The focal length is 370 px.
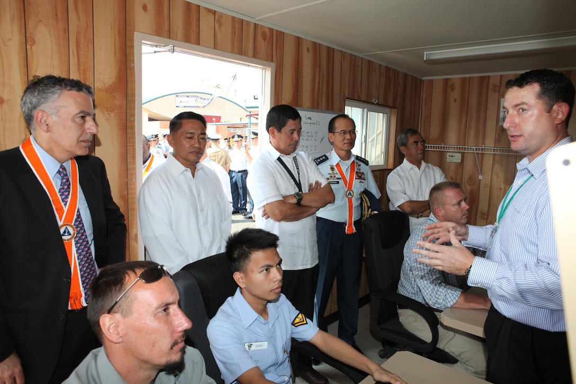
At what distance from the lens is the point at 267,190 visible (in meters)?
2.50

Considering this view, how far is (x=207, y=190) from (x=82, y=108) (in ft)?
3.02

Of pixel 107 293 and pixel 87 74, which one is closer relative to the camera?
pixel 107 293

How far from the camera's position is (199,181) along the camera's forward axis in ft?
7.66

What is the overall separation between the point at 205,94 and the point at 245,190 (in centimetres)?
270

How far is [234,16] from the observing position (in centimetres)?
265

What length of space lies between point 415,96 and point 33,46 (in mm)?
4403

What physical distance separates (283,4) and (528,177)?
1.83 m

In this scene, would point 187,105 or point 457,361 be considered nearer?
point 457,361

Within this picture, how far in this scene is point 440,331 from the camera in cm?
229

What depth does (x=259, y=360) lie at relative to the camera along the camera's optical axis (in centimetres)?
155

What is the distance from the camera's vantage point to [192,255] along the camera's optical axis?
215 centimetres

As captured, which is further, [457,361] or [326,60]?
[326,60]

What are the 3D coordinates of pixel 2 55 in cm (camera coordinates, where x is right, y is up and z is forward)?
(-133, 64, 172)

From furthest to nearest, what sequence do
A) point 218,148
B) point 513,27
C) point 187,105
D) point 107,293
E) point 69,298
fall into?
point 218,148
point 187,105
point 513,27
point 69,298
point 107,293

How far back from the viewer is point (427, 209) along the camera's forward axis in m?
3.59

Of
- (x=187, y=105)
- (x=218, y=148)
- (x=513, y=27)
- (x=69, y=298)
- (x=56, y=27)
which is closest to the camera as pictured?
(x=69, y=298)

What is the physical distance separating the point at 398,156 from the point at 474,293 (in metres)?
2.62

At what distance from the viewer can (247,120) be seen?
28.8 feet

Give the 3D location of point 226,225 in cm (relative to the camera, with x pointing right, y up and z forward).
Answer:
(-41, -23, 246)

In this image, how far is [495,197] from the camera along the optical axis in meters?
4.76

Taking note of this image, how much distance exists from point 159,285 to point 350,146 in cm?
236

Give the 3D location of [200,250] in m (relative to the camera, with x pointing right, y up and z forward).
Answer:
(-0.52, -0.35, 2.18)
